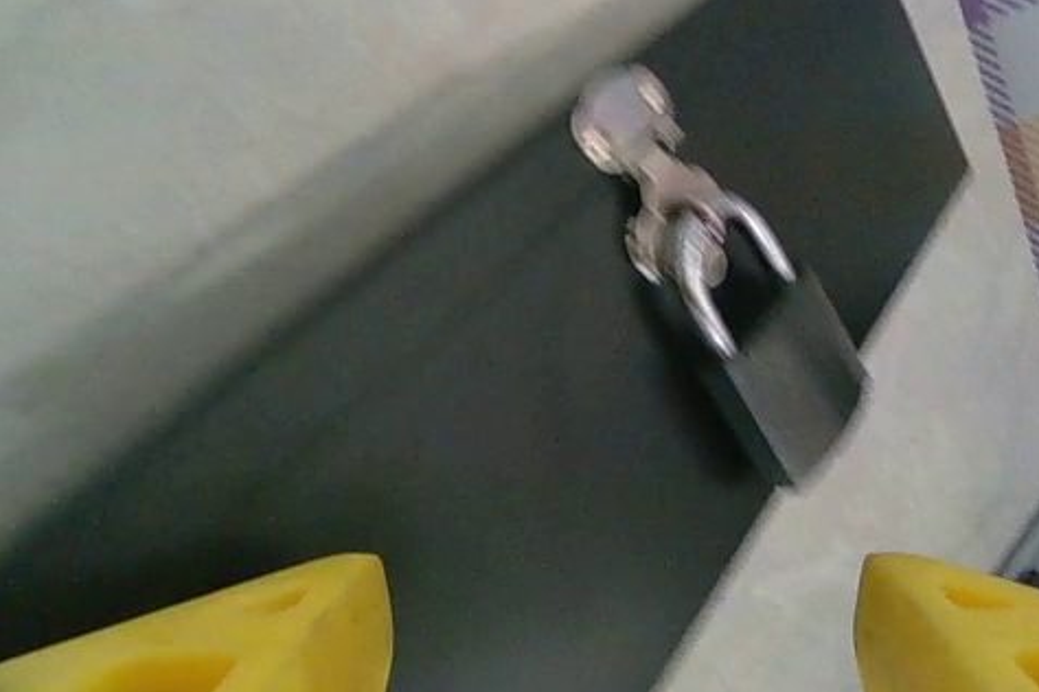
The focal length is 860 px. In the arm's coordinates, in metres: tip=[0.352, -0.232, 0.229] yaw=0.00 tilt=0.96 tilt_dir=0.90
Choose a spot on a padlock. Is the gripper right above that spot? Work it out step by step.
Padlock: at (781, 377)
Where the gripper would land: (452, 575)
Error right in the image ≈ 0.056 m
Error up in the image ≈ 0.030 m
Image right, in the arm's axes = (cos(yaw), sin(yaw)) = (cos(0.00), sin(0.00)) = (1.000, 0.000)
Image up, in the arm's axes = (-sin(yaw), cos(yaw)) = (0.000, 1.000)
Move = error right × image right + error up × image up = 0.056 × (1.000, 0.000) + 0.030 × (0.000, 1.000) = (0.056, 0.030) m
Target = tip + move = (0.352, -0.232) + (0.056, 0.030) = (0.408, -0.202) m
Length of the move = √(0.056² + 0.030²) = 0.064 m
Lined up (within 0.02 m)? 0.064 ≥ 0.02, so no
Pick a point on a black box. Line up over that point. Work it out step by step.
Black box: at (476, 467)
Where the gripper would land: (452, 575)
Error right in the image ≈ 0.003 m
Error up in the image ≈ 0.015 m
Image right, in the arm's axes = (cos(yaw), sin(yaw)) = (cos(0.00), sin(0.00)) = (1.000, 0.000)
Image up, in the arm's axes = (-sin(yaw), cos(yaw)) = (0.000, 1.000)
Move = error right × image right + error up × image up = 0.003 × (1.000, 0.000) + 0.015 × (0.000, 1.000) = (0.003, 0.015) m
Target = tip + move = (0.352, -0.232) + (0.003, 0.015) = (0.355, -0.217) m
Length of the move = √(0.003² + 0.015²) = 0.015 m
Lined up before the move (within 0.02 m)? 0.015 < 0.02, so yes
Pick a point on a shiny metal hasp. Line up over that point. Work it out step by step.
Shiny metal hasp: at (630, 125)
Where the gripper would land: (452, 575)
Error right in the image ≈ 0.024 m
Error up in the image ≈ 0.070 m
Image right, in the arm's axes = (cos(yaw), sin(yaw)) = (cos(0.00), sin(0.00)) = (1.000, 0.000)
Image up, in the arm's axes = (-sin(yaw), cos(yaw)) = (0.000, 1.000)
Move = error right × image right + error up × image up = 0.024 × (1.000, 0.000) + 0.070 × (0.000, 1.000) = (0.024, 0.070) m
Target = tip + move = (0.352, -0.232) + (0.024, 0.070) = (0.376, -0.162) m
Length of the move = √(0.024² + 0.070²) = 0.074 m
Lined up before the move (within 0.02 m)? 0.074 ≥ 0.02, so no
